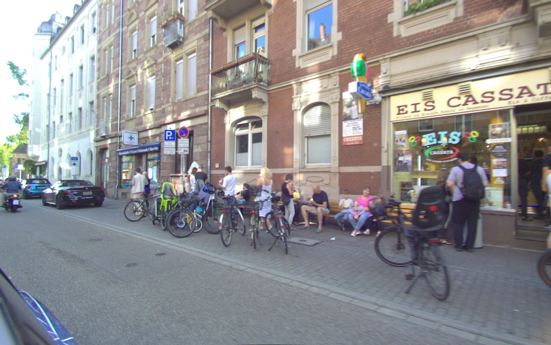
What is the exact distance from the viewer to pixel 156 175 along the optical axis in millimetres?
16969

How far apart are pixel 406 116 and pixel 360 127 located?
3.98 ft

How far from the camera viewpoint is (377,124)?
7564mm

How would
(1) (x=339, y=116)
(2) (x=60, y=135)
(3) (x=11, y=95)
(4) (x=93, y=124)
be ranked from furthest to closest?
1. (3) (x=11, y=95)
2. (2) (x=60, y=135)
3. (4) (x=93, y=124)
4. (1) (x=339, y=116)

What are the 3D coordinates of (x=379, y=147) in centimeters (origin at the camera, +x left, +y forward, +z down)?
(-282, 749, -60)

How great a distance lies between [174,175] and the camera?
13.9 meters

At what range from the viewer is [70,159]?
75.5ft

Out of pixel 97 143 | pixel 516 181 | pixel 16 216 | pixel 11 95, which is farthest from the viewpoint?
pixel 11 95

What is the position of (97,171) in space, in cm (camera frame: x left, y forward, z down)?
(1288, 2127, -3)

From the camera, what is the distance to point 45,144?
33.1 metres

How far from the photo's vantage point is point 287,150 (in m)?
9.49

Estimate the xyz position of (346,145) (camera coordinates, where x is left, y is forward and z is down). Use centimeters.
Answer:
(-213, 811, -70)

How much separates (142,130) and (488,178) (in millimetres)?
16280

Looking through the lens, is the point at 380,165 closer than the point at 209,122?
Yes

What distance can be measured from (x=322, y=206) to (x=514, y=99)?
455 cm

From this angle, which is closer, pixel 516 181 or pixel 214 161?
pixel 516 181

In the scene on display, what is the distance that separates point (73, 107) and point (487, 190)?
31.2 meters

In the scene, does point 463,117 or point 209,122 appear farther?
point 209,122

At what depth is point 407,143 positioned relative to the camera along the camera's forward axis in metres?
7.10

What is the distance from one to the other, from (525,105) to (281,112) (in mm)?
6228

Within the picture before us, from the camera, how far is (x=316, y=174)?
344 inches

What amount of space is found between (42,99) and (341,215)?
41641 millimetres

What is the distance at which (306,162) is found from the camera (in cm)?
930
